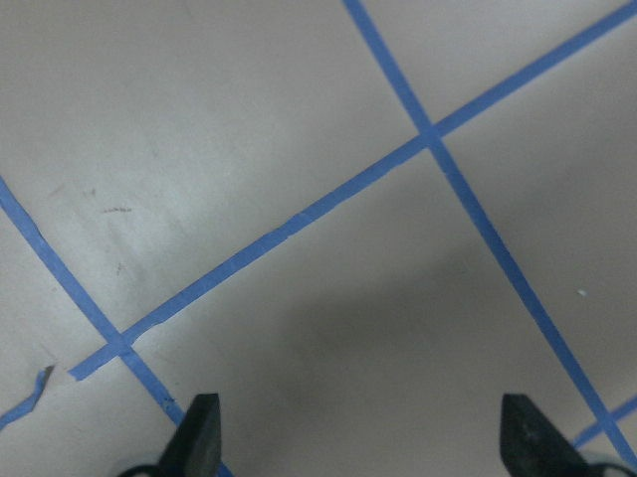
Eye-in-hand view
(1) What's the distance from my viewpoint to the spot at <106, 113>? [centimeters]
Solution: 28.1 centimeters
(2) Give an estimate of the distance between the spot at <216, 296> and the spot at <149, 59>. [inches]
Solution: 6.0 inches
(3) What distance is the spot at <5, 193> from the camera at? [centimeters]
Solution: 28.1 centimeters
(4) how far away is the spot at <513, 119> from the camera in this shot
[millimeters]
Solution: 293 millimeters
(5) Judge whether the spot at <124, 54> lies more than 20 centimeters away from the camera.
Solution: yes
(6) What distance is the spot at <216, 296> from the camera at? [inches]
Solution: 11.5 inches
